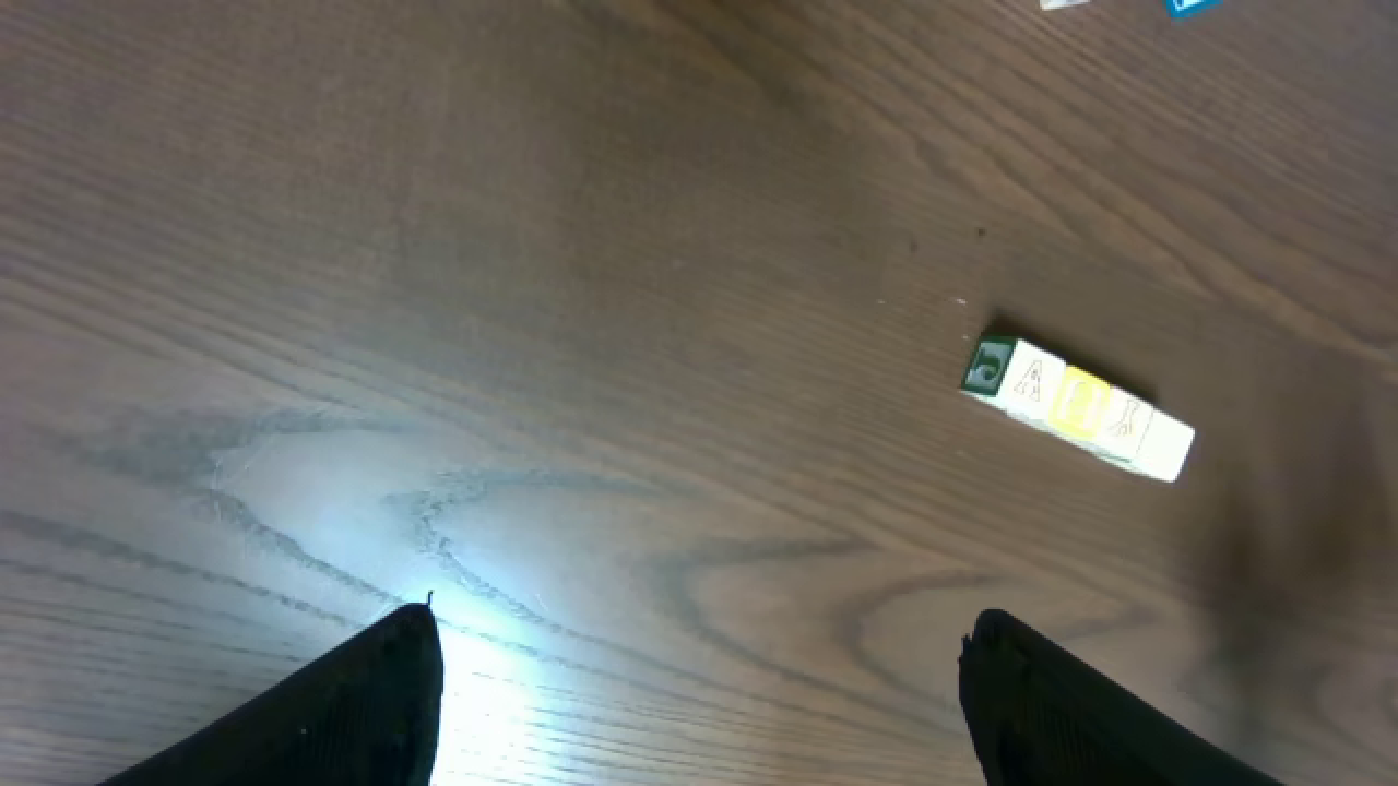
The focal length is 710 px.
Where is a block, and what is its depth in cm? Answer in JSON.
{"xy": [1012, 378], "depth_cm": 32.7}
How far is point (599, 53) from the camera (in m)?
0.293
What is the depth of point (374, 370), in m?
0.282
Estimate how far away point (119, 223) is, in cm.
25.4
